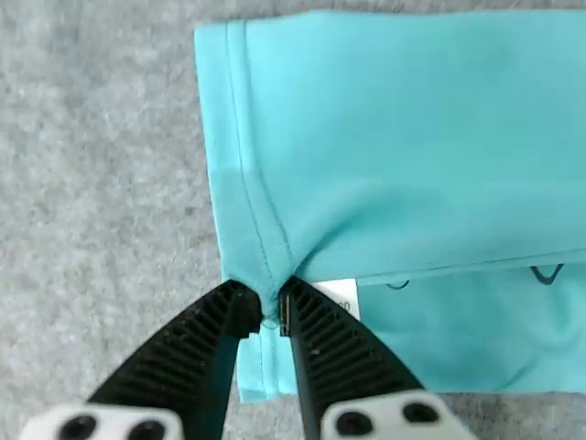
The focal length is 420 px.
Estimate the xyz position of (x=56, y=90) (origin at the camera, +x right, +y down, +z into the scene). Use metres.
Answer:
(-0.094, -0.052, 0.175)

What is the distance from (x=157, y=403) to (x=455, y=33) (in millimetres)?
154

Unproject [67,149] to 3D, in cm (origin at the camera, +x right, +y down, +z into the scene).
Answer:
(-9.3, -2.9, 18.1)

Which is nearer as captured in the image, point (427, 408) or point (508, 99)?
point (427, 408)

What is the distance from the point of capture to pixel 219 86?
0.509 feet

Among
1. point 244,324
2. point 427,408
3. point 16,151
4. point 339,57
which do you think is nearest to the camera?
point 427,408

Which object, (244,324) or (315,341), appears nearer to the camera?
(315,341)

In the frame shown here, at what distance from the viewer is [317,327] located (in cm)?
10.3

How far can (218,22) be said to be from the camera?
6.68 inches

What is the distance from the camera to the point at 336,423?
0.237 feet

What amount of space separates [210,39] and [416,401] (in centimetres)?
13.6

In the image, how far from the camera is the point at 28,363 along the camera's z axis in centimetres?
20.9

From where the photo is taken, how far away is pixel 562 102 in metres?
0.153

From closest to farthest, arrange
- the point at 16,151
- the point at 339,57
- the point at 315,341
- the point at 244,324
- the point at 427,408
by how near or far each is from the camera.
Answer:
the point at 427,408 < the point at 315,341 < the point at 244,324 < the point at 339,57 < the point at 16,151

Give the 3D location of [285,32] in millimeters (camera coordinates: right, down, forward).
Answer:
(1, -67, 153)

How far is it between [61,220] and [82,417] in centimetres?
13.7

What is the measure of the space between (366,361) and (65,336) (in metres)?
0.172

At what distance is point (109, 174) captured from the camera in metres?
0.184

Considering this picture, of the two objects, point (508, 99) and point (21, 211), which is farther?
point (21, 211)

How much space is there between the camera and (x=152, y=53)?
0.564 ft

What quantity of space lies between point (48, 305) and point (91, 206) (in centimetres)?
5.6

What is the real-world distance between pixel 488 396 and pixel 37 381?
23.0cm

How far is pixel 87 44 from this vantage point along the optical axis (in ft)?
0.560
